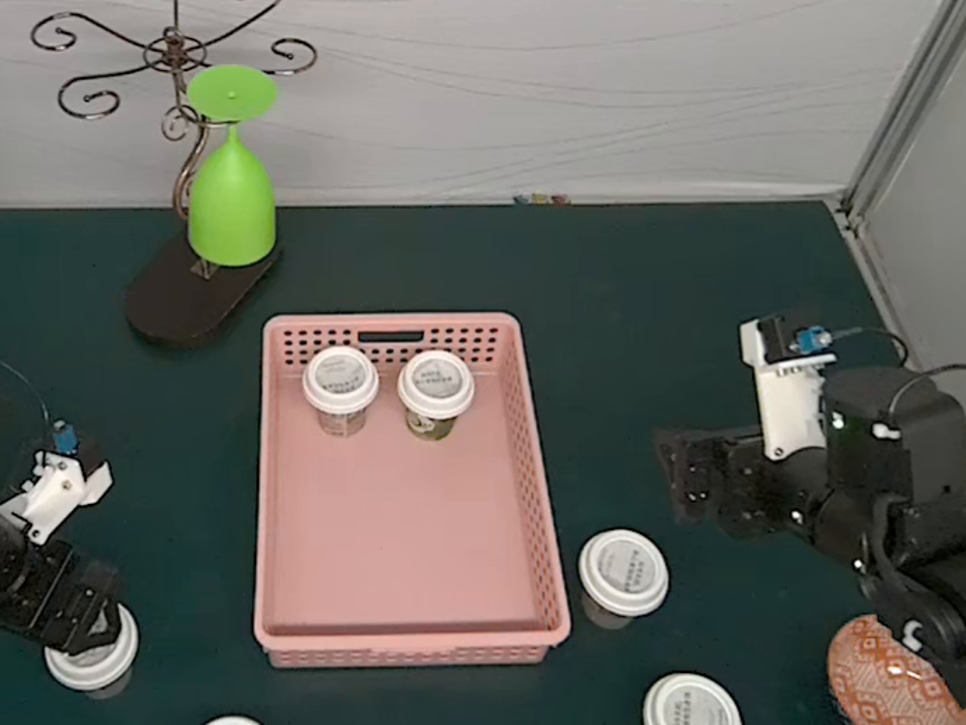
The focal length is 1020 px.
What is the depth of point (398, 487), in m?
0.99
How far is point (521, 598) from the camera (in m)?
0.92
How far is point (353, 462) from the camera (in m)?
1.01
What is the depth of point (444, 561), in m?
0.94
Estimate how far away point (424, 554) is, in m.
0.94
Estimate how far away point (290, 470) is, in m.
1.00
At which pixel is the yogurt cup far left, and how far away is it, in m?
(342, 381), 0.992 m
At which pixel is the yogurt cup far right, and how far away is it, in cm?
(436, 385), 99.7 cm
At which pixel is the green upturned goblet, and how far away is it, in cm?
(234, 233), 93.1 cm
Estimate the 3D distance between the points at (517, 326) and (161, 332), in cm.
37.6
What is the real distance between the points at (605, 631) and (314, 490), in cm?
29.2
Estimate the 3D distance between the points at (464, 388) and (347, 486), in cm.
14.9
